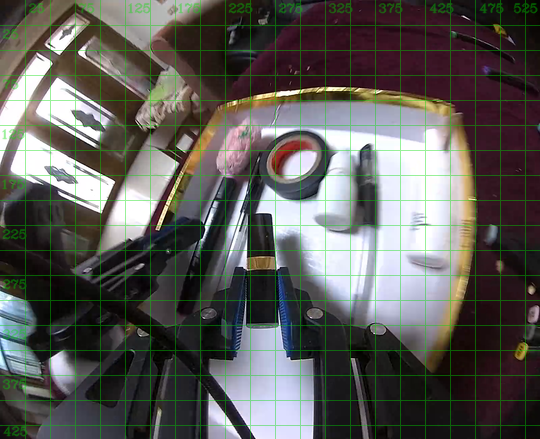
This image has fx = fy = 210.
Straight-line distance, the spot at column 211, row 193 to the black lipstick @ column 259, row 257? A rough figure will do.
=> Straight-line distance, the spot at column 211, row 193 to the black lipstick @ column 259, row 257: 12 cm.
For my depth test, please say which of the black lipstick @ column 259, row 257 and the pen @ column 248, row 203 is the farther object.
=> Between the black lipstick @ column 259, row 257 and the pen @ column 248, row 203, the greater distance from the camera belongs to the pen.
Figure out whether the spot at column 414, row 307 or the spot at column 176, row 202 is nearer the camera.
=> Of the spot at column 414, row 307 and the spot at column 176, row 202, the one nearer the lens is the spot at column 414, row 307.
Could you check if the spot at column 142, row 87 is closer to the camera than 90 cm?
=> No.
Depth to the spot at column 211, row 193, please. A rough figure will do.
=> The depth of the spot at column 211, row 193 is 22 cm.
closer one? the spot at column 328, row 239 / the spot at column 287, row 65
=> The nearer to the camera, of the spot at column 328, row 239 and the spot at column 287, row 65, is the spot at column 328, row 239.
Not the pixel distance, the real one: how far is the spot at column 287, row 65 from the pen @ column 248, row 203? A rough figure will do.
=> The straight-line distance between the spot at column 287, row 65 and the pen @ column 248, row 203 is 23 cm.
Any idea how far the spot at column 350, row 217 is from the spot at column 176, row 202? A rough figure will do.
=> The vector from the spot at column 350, row 217 to the spot at column 176, row 202 has a length of 16 cm.
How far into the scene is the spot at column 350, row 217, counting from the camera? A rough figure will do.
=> From where the picture was taken, the spot at column 350, row 217 is about 13 cm away.
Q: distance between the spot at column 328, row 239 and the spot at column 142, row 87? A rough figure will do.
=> Going straight from the spot at column 328, row 239 to the spot at column 142, row 87 covers 321 cm.
